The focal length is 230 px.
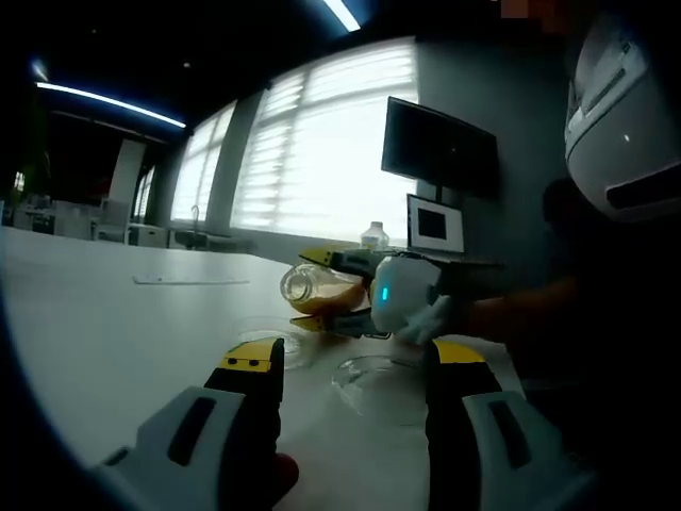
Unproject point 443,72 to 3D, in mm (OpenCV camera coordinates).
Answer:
(703, -1306, 1211)

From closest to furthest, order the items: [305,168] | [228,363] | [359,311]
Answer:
[228,363] < [359,311] < [305,168]

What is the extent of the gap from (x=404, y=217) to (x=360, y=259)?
3.585 feet

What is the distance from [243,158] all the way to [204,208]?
89.3 centimetres

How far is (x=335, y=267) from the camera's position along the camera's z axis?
0.924ft

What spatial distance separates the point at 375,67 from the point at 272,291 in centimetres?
199.2

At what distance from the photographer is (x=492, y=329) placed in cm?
23.1

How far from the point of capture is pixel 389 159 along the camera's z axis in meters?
0.850

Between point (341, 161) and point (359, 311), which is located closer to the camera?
point (359, 311)

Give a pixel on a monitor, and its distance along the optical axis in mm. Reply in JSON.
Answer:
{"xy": [438, 149], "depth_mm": 894}

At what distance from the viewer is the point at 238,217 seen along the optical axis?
1999mm

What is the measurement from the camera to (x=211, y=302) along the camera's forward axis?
0.335 meters

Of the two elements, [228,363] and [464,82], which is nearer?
[228,363]

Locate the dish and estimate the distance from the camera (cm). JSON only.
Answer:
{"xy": [295, 347], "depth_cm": 24.5}

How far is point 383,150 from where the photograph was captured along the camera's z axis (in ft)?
2.801

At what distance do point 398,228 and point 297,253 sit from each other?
28.85 inches

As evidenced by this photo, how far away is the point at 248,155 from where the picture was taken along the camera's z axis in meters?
2.081

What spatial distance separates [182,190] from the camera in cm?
295.5

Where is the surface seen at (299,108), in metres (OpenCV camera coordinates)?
(-0.476, -1.329, 1.834)
